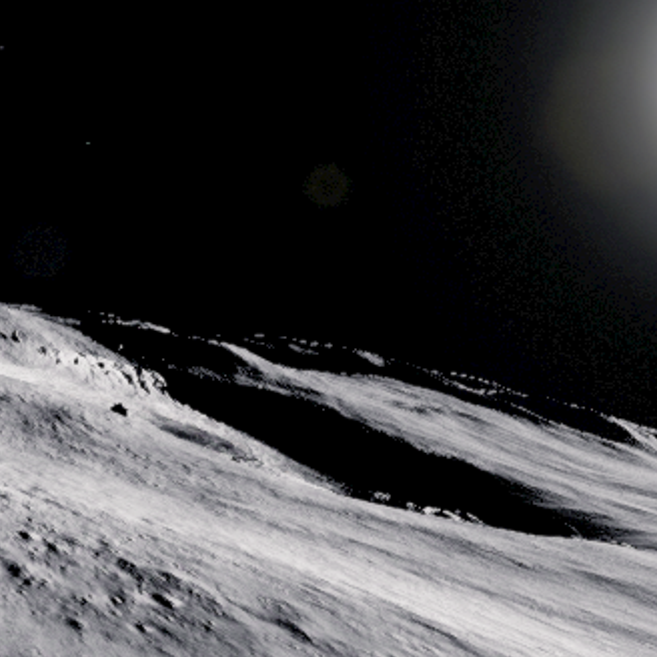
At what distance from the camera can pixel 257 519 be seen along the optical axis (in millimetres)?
41797

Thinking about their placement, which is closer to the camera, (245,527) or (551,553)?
(245,527)

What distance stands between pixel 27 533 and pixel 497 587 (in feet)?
102

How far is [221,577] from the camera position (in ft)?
65.9

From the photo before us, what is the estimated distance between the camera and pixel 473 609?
3142cm

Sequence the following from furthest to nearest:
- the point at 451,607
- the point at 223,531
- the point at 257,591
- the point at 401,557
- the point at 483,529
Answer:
the point at 483,529, the point at 401,557, the point at 223,531, the point at 451,607, the point at 257,591

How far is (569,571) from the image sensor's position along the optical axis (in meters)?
55.7

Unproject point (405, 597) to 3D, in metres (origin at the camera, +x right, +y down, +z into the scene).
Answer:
(2.48, 10.13, 28.21)

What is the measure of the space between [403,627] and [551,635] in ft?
39.4

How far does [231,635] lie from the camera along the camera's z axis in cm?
1565

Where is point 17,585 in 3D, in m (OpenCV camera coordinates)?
(-6.97, 5.62, 14.23)

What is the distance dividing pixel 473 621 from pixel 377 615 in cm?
696

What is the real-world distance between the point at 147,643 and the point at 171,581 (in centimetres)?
429

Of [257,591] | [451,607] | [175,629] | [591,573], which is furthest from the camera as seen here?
[591,573]

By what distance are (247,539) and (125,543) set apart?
38.0 ft

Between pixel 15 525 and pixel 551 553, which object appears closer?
pixel 15 525

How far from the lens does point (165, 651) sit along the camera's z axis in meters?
13.6

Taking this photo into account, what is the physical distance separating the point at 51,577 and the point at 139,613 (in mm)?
2315

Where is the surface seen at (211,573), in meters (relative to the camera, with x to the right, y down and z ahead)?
(-3.73, 7.10, 20.18)

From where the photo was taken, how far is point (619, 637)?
3699 centimetres

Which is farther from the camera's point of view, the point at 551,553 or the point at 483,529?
the point at 483,529

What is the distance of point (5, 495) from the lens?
21678mm

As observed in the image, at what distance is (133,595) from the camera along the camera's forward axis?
16.0 meters
